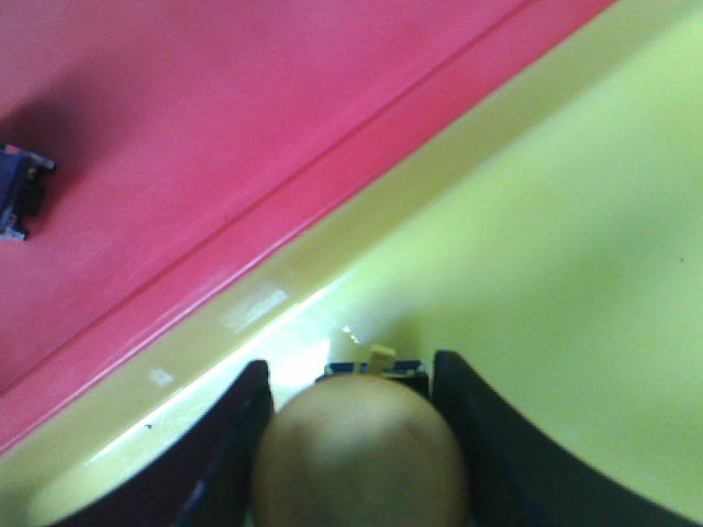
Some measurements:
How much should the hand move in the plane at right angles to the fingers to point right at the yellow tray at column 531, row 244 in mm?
right by 54; up by 13
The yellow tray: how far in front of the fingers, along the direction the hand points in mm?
62
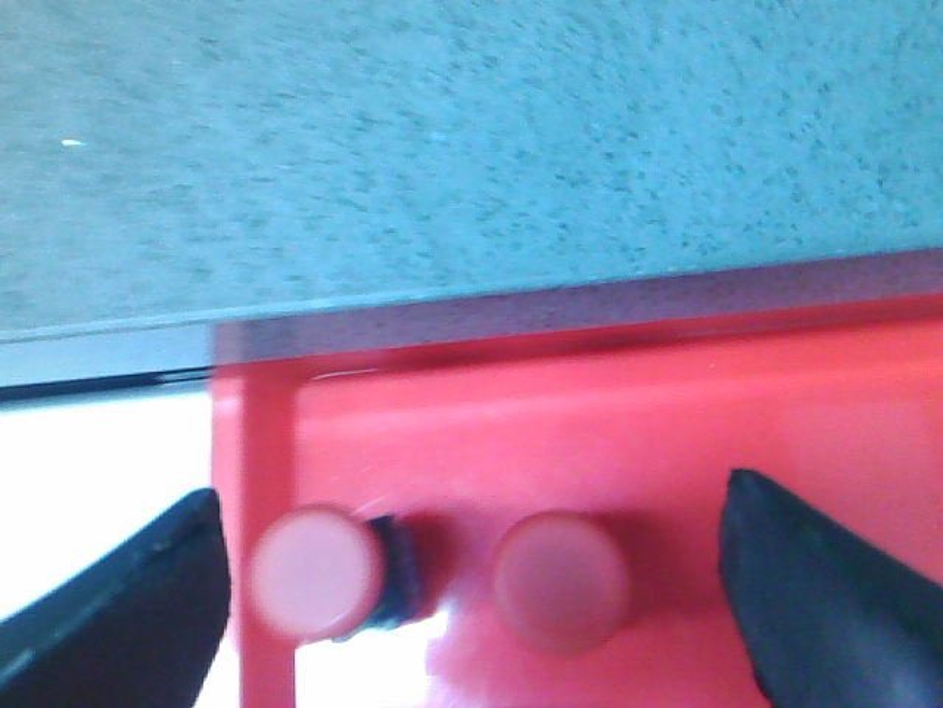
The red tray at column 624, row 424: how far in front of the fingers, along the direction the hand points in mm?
151
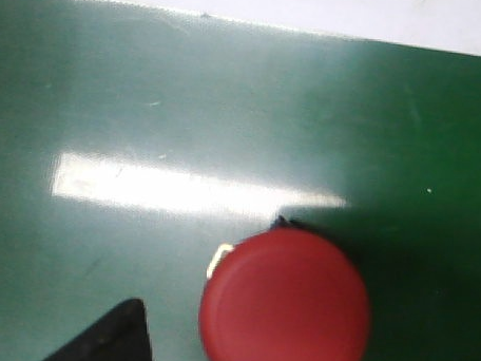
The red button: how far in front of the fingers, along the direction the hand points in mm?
11
